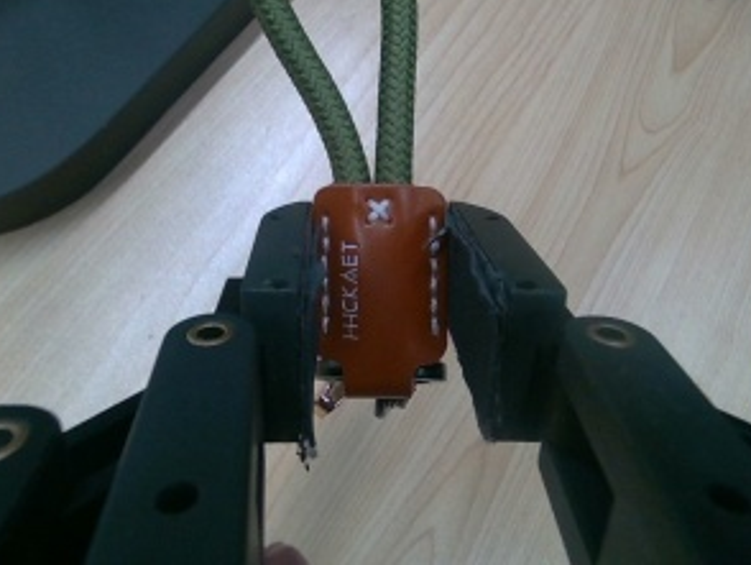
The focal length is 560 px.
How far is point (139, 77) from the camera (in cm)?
24.3
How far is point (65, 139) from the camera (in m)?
0.23
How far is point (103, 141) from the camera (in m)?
0.21
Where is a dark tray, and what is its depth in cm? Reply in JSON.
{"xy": [1, 62], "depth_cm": 23.6}
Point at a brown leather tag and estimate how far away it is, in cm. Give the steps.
Pixel: (379, 223)
Edges: (379, 185), (379, 397)
Apparent span = 397 - 185 = 212 px
Physical span: about 3.6 cm
Distance from the camera = focal length * physical span / apparent span = 560 * 3.6 / 212 = 9.5 cm
